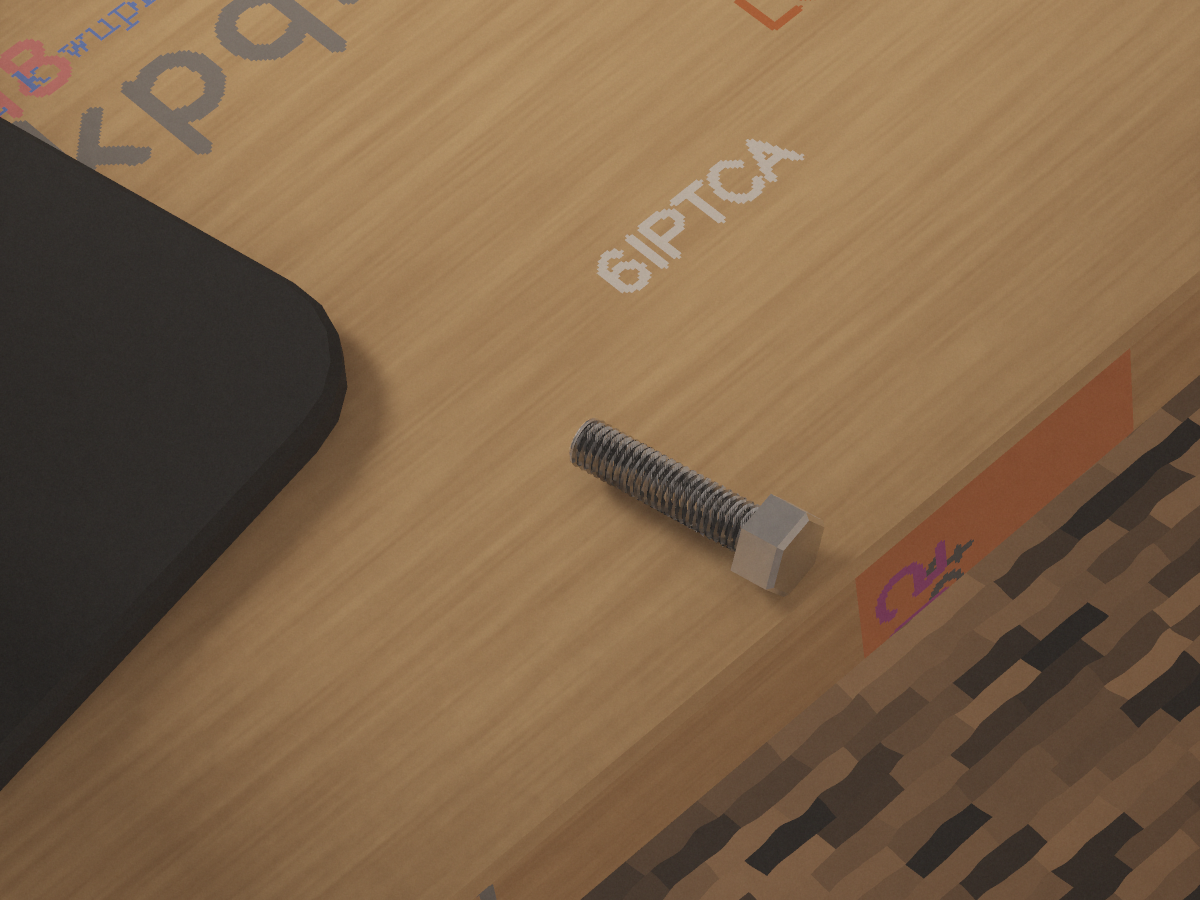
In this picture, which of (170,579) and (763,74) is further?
(763,74)

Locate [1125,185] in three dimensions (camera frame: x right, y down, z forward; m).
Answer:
(0.100, -0.050, 1.018)

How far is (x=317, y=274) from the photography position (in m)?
1.026

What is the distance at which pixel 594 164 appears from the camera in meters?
1.035

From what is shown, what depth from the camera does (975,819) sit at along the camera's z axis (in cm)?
202.0

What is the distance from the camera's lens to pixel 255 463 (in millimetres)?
988

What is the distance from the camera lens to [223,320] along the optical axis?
100.9 cm

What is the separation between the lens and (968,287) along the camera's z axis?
1.008 meters

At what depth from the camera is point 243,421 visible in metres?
0.995

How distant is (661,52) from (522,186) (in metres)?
0.041

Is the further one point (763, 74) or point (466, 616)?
point (763, 74)

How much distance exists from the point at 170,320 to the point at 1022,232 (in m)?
0.161

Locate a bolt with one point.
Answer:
(705, 506)

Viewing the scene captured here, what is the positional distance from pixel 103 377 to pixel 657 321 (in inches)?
4.11

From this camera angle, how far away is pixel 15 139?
3.416ft

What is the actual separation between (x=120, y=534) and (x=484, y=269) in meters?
0.092

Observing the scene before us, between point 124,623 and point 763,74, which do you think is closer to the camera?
point 124,623

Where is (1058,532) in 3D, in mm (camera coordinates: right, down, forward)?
(179, 32, 2094)
